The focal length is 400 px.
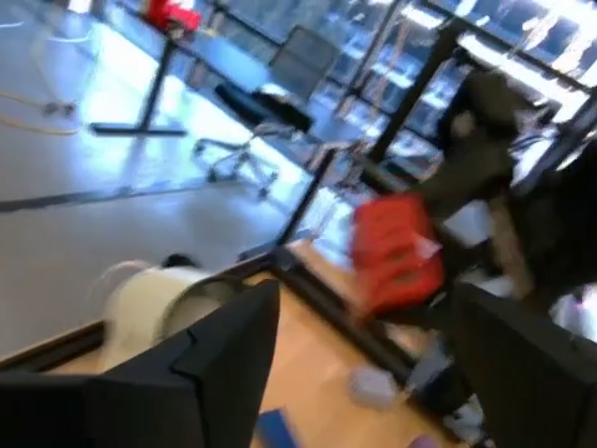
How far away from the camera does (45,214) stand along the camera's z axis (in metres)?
1.904

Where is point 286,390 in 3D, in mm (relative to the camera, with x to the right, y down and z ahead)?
(-14, 216, 522)

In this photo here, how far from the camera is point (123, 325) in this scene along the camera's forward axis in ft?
1.171

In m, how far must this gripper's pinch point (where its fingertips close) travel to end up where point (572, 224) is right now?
0.138

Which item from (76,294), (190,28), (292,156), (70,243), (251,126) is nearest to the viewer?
(76,294)

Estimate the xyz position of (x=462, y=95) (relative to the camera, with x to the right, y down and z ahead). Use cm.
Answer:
(9.7, -7.6, 23.1)

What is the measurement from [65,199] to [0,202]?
268mm

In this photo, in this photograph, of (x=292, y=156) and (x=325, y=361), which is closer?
(x=325, y=361)

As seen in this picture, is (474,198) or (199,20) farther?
(199,20)

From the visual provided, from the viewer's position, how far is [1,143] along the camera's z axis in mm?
2191

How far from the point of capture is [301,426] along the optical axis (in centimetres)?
48.6

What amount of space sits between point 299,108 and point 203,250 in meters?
0.916

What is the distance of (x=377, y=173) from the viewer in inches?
43.06

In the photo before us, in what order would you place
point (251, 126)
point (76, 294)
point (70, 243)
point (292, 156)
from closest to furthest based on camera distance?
point (76, 294)
point (70, 243)
point (251, 126)
point (292, 156)

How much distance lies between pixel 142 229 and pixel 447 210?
6.968 ft

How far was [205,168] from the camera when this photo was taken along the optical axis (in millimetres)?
3103

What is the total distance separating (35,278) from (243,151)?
192.3cm

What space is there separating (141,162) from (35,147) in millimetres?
583

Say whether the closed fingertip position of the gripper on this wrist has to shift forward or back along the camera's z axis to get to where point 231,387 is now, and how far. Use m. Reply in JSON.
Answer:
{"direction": "back", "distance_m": 0.036}

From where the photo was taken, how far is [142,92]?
3.700 meters

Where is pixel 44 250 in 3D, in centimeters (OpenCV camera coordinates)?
(-104.4, 11.1, 172.4)

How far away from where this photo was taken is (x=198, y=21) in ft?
8.414

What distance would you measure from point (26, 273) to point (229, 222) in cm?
120.6

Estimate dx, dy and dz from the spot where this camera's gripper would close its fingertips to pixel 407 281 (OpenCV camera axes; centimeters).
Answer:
(2.9, 0.4, 6.0)

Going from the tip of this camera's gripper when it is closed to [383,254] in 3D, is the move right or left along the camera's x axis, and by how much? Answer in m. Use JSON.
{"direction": "right", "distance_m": 0.019}

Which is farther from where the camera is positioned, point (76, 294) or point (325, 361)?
point (76, 294)

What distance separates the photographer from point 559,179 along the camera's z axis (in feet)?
0.627
